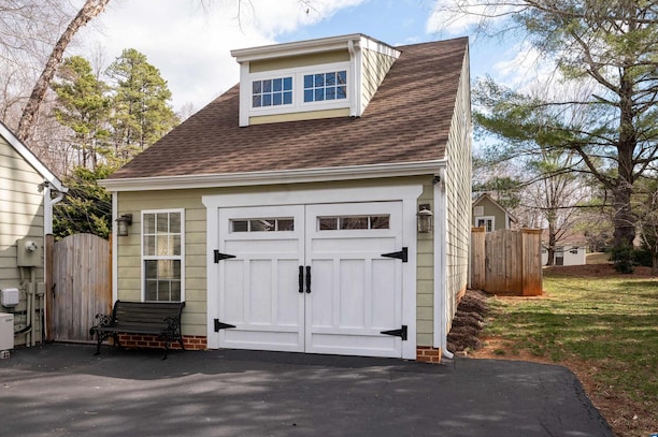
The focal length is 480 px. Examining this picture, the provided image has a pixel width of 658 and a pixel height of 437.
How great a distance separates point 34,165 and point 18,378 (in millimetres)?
3603

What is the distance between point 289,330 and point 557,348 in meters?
3.87

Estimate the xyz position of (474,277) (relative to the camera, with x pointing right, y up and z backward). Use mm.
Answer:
(4273, -1733, -14014)

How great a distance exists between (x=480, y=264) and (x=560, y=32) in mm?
6874

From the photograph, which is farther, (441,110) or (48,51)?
(48,51)

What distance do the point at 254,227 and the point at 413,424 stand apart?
376cm

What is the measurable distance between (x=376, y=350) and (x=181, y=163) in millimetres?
4167

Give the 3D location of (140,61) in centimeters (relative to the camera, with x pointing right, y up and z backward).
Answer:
(-996, 829, -2529)

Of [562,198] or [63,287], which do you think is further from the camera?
[562,198]

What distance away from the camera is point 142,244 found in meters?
7.38

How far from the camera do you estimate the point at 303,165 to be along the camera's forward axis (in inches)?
261

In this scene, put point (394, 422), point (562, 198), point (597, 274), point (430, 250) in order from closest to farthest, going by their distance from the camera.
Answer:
point (394, 422)
point (430, 250)
point (597, 274)
point (562, 198)

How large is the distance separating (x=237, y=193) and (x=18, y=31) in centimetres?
778

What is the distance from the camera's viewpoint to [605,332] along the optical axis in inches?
310

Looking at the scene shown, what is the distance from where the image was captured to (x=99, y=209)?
13522 millimetres

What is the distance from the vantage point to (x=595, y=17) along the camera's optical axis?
6975mm

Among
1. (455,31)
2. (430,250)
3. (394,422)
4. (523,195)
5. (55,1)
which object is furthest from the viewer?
(523,195)

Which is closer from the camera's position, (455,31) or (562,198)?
(455,31)

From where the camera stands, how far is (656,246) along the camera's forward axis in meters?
17.7

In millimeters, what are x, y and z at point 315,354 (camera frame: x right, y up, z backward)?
(-181, -1843, -6464)

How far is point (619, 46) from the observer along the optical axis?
8925 mm

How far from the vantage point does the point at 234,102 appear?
33.5 ft

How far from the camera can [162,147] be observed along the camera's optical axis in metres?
8.48
